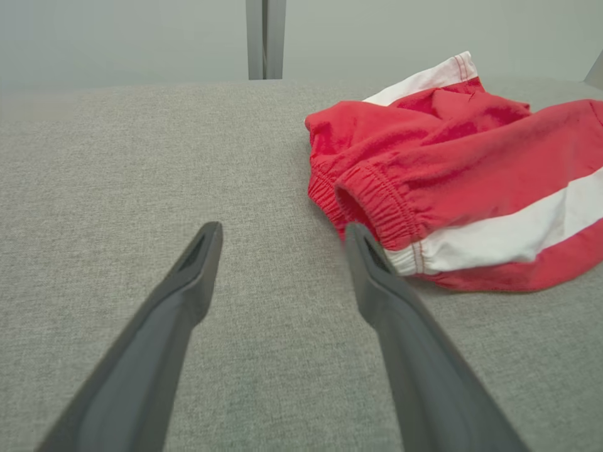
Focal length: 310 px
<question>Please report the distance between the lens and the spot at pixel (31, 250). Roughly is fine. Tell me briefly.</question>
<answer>It's roughly 16 cm from the lens.</answer>
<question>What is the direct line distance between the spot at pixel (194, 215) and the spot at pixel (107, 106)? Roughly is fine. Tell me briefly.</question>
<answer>Somewhere around 20 cm.</answer>
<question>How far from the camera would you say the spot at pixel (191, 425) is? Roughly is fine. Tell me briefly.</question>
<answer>The spot at pixel (191, 425) sits about 12 cm away.</answer>
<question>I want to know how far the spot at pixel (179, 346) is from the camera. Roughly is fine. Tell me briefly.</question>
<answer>Roughly 7 cm from the viewpoint.</answer>
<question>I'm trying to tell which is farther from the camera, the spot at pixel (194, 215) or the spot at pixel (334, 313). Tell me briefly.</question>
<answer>The spot at pixel (194, 215), I'd say.</answer>
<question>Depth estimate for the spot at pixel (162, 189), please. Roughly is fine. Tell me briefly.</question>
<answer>21 cm from the camera.</answer>
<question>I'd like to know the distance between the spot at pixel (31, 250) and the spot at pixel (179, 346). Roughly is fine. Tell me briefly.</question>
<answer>Best guess: 16 cm.</answer>
